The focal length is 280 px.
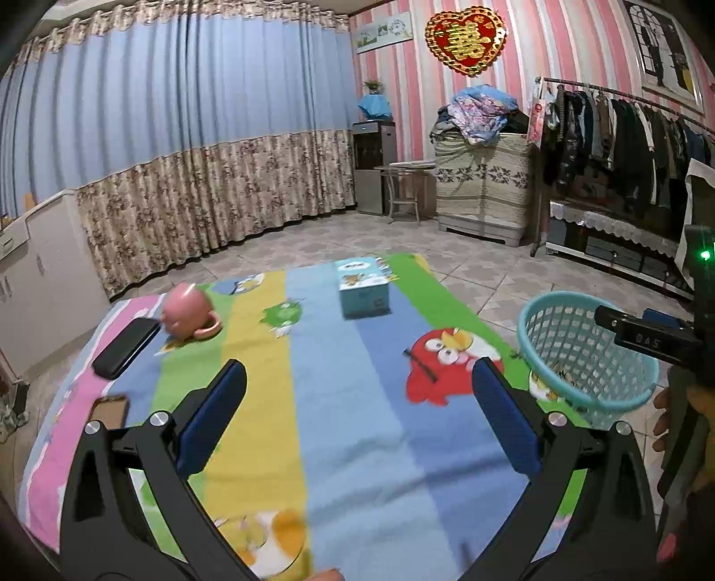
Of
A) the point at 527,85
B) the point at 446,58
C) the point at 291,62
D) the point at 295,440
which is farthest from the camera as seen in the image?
the point at 291,62

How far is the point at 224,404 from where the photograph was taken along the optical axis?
0.275 ft

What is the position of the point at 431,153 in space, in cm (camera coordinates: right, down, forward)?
(74.7, -133.2, 251.6)

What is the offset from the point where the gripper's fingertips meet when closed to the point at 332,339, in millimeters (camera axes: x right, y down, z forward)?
(-33, 38, 230)

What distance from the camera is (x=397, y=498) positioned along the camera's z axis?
16.3 centimetres

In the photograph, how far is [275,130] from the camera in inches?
89.45

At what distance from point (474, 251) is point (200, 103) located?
8.234 feet

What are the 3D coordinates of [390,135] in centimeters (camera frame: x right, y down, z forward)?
(35.3, -157.0, 261.1)

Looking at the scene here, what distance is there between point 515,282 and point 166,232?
256.1 cm

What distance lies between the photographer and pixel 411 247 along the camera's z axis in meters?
1.978

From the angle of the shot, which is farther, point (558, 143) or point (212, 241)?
point (212, 241)

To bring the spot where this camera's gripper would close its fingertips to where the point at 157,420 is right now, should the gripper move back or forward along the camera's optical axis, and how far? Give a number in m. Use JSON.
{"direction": "back", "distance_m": 0.074}

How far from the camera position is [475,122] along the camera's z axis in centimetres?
159.2

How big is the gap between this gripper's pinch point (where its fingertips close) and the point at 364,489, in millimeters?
130

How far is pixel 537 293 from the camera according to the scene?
1280mm

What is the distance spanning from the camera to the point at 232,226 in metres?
2.311

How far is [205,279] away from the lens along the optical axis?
177.5cm

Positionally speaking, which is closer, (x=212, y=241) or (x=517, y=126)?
(x=517, y=126)

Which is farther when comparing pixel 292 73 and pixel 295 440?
pixel 292 73

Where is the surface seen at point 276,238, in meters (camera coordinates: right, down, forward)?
(-0.745, -0.419, 2.460)

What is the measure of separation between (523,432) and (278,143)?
2799 mm

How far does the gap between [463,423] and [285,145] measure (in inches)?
108.86

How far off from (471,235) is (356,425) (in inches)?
86.63

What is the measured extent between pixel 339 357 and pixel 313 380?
1.80 inches

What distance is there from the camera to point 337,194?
2979 millimetres

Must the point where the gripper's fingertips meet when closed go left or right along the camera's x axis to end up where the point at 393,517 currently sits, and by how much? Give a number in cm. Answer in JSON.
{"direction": "right", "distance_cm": 2.7}

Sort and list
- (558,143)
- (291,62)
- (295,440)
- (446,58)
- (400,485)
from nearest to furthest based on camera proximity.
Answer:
(400,485), (295,440), (558,143), (446,58), (291,62)
